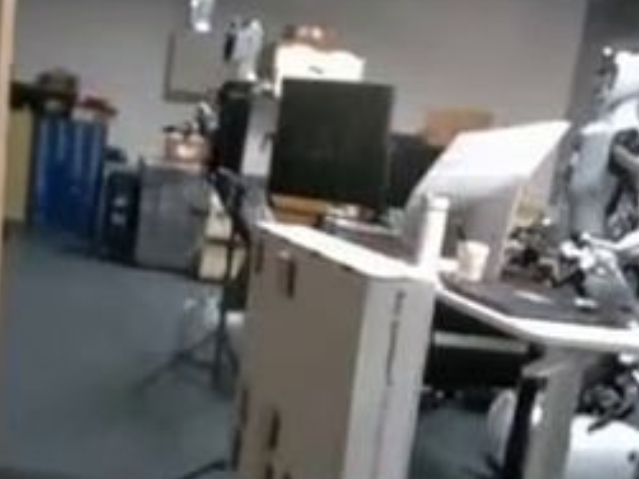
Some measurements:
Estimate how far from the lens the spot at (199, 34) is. 22.1 feet
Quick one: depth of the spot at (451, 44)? 22.3 feet
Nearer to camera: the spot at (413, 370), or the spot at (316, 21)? the spot at (413, 370)
